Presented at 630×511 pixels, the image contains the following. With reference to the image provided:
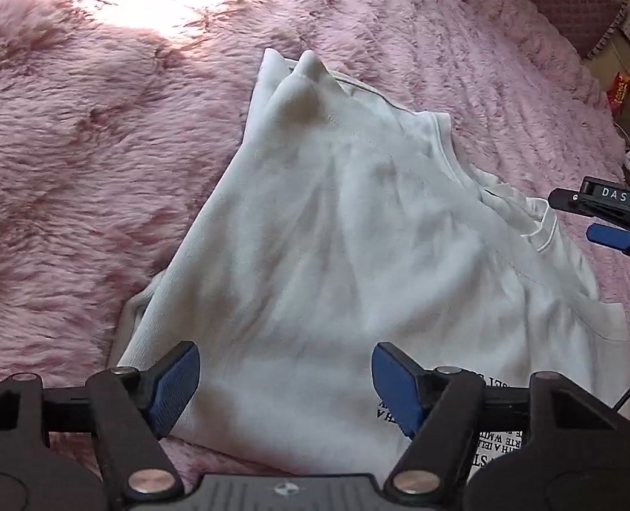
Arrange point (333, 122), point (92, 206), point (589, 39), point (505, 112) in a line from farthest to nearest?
point (589, 39), point (505, 112), point (333, 122), point (92, 206)

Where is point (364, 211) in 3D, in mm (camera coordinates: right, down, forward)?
(29, -25, 264)

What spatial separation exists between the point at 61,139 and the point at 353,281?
0.542 feet

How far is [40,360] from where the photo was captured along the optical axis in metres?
0.145

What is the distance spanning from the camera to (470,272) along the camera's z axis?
31.0cm

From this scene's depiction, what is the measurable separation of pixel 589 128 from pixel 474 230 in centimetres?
118.7

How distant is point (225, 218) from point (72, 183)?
0.075 meters

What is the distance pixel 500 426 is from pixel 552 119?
110.6 centimetres

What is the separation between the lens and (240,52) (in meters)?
0.314

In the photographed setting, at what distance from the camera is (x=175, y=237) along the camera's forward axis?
205mm

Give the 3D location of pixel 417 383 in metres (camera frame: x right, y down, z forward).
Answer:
(0.025, 0.031, 0.105)

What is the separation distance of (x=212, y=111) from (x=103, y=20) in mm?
104

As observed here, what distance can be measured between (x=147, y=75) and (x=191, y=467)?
0.221m

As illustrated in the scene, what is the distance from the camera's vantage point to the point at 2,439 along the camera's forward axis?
60mm

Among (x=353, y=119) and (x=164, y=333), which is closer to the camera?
(x=164, y=333)

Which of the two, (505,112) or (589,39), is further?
(589,39)

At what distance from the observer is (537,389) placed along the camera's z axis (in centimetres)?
8.3

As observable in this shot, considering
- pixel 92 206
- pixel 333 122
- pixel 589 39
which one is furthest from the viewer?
pixel 589 39

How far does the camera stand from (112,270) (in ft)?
0.594

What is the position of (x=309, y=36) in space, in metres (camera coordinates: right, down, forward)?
(-0.003, -0.210, 0.401)

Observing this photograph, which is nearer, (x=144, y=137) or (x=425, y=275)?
(x=144, y=137)

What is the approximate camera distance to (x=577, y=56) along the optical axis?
145.3 centimetres

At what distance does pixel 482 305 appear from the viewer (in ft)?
0.978
